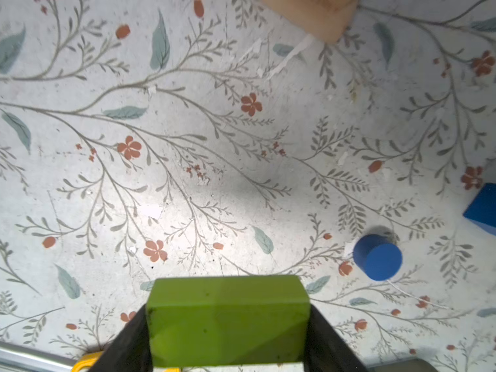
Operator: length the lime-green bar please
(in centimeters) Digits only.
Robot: 5.9
